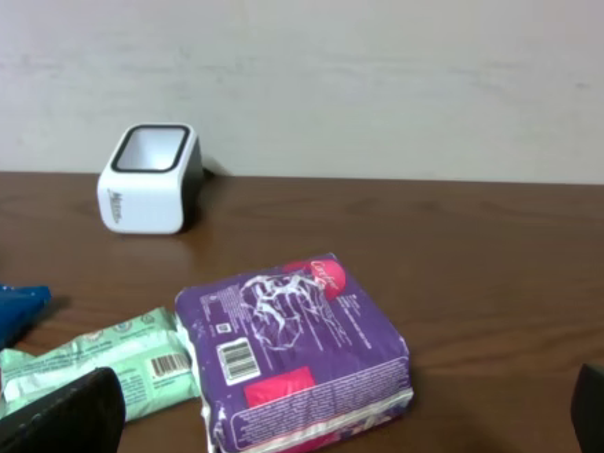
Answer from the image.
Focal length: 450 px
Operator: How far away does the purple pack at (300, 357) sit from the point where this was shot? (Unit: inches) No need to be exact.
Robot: about 9 in
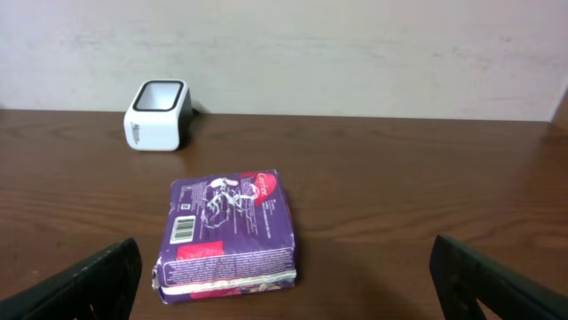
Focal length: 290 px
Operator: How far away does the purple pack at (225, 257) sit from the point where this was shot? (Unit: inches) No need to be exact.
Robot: about 9 in
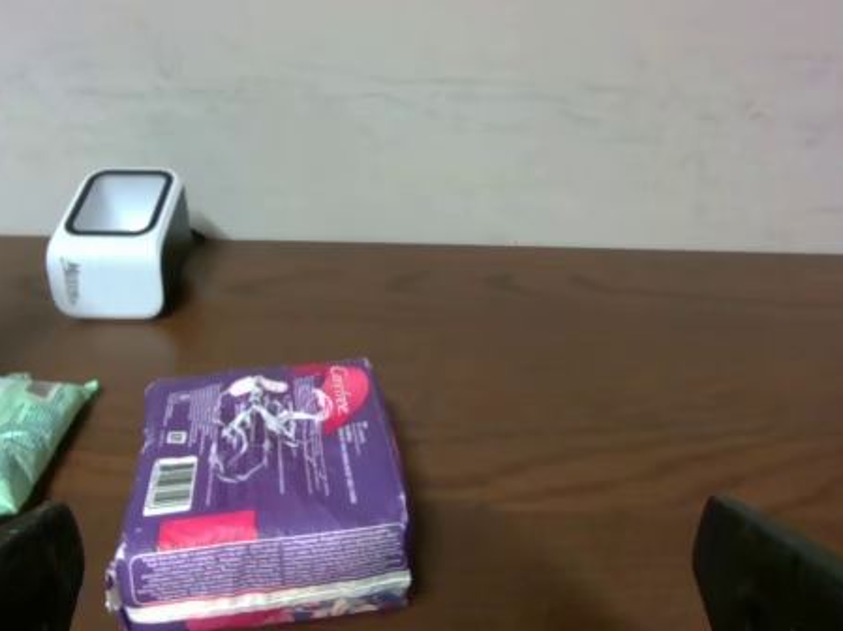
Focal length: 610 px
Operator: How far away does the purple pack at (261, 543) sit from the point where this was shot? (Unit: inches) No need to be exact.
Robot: about 9 in
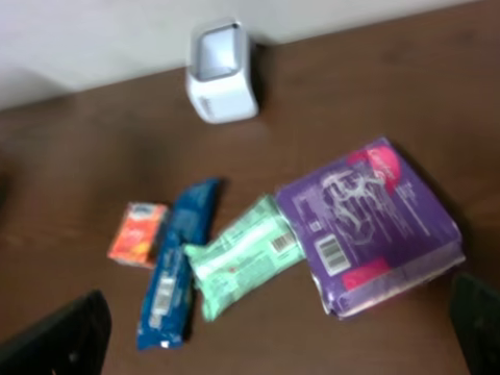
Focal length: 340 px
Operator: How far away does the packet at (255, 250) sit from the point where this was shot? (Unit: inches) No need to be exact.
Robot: about 13 in
